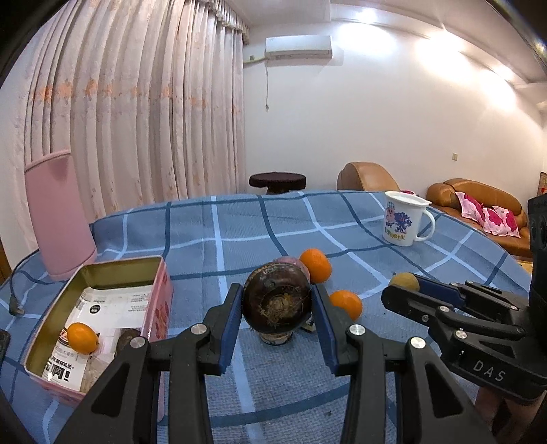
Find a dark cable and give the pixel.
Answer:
[14, 307]

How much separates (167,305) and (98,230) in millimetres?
327

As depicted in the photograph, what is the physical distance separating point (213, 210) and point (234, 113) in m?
2.159

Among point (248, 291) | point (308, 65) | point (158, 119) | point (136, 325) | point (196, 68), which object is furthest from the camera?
point (308, 65)

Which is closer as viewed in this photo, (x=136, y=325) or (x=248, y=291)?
(x=248, y=291)

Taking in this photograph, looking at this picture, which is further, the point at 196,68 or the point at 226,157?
the point at 226,157

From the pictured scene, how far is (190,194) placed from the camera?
1.598 m

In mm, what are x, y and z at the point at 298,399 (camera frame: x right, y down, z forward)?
(18, 131, 129)

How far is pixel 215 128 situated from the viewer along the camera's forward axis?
1872mm

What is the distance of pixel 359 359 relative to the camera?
6.0 centimetres

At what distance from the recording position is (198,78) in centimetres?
133.0

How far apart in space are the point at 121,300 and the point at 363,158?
2.678 metres

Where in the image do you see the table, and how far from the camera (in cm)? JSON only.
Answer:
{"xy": [273, 218], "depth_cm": 44.6}

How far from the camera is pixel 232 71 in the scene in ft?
5.944

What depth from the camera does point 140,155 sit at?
1.042m

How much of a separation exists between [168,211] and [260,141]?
7.719ft

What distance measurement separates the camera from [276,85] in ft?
6.997

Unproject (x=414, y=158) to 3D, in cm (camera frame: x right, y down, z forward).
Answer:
(177.6, -98.8, 213.2)

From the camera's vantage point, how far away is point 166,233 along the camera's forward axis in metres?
0.384
